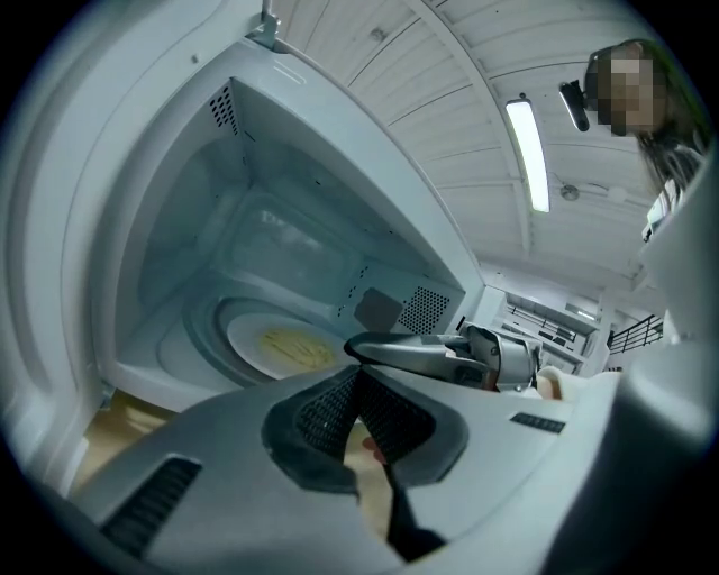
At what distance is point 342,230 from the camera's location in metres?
0.324

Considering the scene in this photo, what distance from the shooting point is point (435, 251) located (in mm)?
147

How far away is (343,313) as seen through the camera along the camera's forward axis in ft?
1.255

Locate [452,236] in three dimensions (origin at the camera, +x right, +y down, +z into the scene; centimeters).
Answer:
(9.0, -4.7, 15.0)

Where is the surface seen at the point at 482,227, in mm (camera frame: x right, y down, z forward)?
(2254, -1059, 2622)

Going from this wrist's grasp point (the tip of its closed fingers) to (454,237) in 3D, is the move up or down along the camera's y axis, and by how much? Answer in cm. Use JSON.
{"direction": "up", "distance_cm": 10.1}

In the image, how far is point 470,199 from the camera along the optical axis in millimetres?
2222

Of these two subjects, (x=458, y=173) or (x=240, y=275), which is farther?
(x=458, y=173)

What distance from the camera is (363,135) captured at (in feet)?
0.271

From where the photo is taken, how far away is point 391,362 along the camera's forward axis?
10.4 centimetres

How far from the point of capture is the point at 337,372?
0.309 feet

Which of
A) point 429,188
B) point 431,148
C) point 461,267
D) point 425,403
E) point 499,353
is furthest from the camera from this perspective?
point 431,148

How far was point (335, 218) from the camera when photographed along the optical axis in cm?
29.0

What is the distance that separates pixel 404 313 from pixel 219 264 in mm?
336

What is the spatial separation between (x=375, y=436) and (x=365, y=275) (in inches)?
12.50

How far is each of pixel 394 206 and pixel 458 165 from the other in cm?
259.9

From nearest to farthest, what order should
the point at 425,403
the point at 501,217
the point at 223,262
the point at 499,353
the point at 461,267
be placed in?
the point at 425,403 → the point at 499,353 → the point at 461,267 → the point at 223,262 → the point at 501,217

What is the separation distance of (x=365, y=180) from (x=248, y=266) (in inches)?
11.45

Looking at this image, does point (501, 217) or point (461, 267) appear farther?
point (501, 217)

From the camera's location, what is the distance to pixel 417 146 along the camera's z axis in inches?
73.26

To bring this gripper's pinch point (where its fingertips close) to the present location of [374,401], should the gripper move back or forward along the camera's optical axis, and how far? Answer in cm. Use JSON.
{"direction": "back", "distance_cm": 2.4}

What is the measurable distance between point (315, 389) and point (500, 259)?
4.296m

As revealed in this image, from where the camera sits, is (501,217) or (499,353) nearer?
(499,353)

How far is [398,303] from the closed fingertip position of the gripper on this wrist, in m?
0.185

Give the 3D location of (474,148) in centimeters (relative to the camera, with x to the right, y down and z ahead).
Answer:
(132.0, -156.8, 140.3)

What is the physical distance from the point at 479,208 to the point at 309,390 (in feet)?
10.499

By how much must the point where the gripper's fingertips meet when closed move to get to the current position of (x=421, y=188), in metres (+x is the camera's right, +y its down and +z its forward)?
(0.040, -0.128, 0.006)
